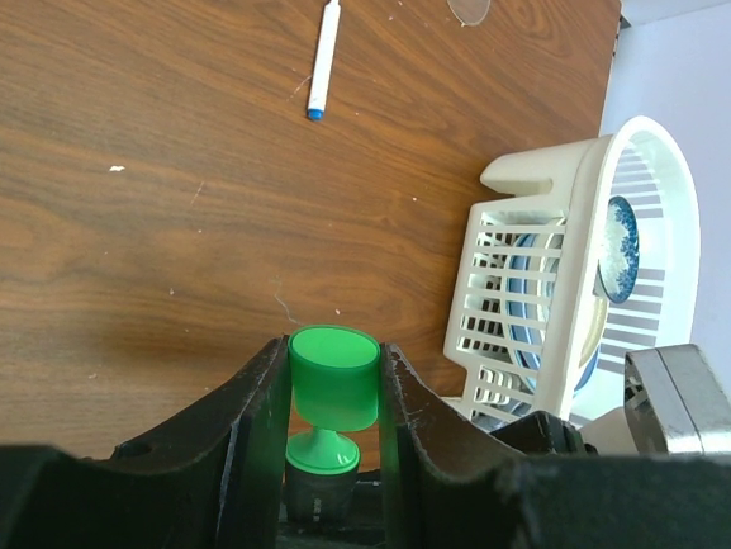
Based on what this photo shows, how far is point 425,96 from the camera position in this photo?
0.49 metres

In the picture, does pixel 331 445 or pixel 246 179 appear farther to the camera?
pixel 246 179

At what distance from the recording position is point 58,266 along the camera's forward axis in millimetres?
293

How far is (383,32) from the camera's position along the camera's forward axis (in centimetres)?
44.2

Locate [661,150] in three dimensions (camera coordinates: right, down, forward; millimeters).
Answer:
(307, -129, 510)

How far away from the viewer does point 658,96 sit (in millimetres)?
761

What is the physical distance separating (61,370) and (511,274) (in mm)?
375

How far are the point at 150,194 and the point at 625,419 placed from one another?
0.975 feet

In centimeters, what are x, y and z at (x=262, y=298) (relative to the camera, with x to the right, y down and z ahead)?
(-8.1, 1.9, 39.0)

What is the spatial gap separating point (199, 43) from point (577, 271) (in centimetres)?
34.0

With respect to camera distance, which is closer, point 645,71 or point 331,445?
point 331,445

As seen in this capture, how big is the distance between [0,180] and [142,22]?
0.13 metres

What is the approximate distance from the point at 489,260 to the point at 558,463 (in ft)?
1.61

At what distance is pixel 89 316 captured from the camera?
1.008 feet

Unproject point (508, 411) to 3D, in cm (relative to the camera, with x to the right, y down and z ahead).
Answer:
(13.4, 12.8, 46.2)

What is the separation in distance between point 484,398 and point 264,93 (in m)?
0.34

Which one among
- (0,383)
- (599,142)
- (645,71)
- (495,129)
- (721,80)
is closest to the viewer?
(0,383)

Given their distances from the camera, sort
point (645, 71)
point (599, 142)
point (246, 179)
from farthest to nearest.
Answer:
point (645, 71) → point (599, 142) → point (246, 179)

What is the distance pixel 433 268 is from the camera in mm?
523

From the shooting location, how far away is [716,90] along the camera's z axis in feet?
2.31

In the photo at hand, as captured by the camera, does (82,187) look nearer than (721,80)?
Yes

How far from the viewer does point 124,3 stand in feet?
0.99

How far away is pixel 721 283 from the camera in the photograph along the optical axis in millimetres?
656
